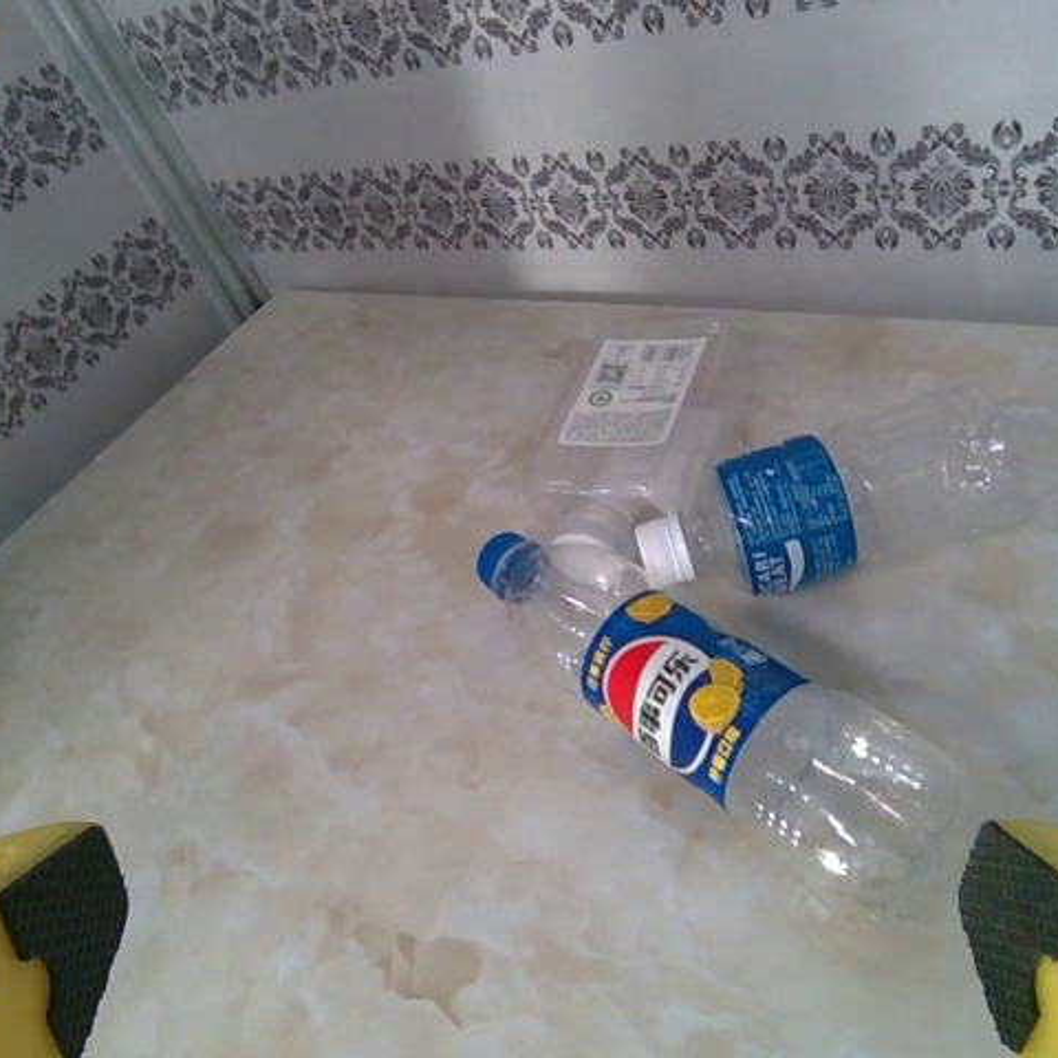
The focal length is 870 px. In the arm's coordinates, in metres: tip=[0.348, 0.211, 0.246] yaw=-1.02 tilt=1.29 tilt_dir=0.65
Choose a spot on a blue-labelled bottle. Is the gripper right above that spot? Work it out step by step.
Blue-labelled bottle: at (717, 706)
Spot straight below the gripper: below the image
Error right in the image ≈ 0.009 m
Error up in the image ≈ 0.137 m
Image right, in the arm's axes = (cos(yaw), sin(yaw)) = (cos(-1.02), sin(-1.02)) = (0.523, -0.852)
Image up, in the arm's axes = (-sin(yaw), cos(yaw)) = (0.852, 0.523)
Move = error right · image right + error up · image up = 0.009 · (0.523, -0.852) + 0.137 · (0.852, 0.523) = (0.121, 0.064) m
New position = tip + move = (0.348, 0.211) + (0.121, 0.064) = (0.469, 0.275) m
Distance to move = √(0.121² + 0.064²) = 0.137 m
Lined up (within 0.02 m)? 0.137 ≥ 0.02, so no
